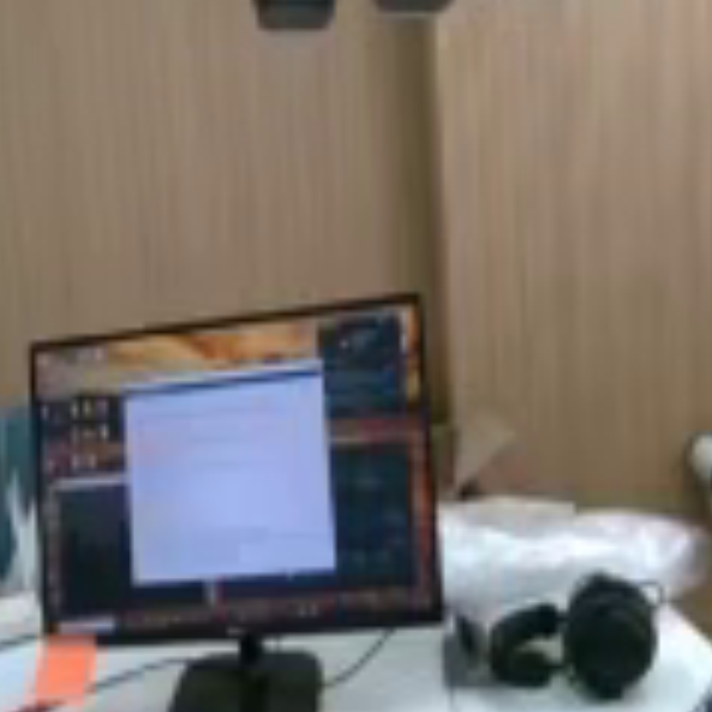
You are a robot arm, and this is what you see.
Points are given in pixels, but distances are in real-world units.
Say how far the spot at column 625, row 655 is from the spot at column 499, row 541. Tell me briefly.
Looks like 18 centimeters.
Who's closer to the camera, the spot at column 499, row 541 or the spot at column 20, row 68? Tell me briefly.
The spot at column 499, row 541 is closer.
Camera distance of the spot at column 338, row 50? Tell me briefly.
About 264 centimeters from the camera.
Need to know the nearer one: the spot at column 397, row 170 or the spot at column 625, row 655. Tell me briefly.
Pretty sure it's the spot at column 625, row 655.
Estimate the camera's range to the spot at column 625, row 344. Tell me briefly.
262 centimeters, roughly.
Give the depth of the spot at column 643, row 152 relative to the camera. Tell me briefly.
The depth is 259 centimeters.
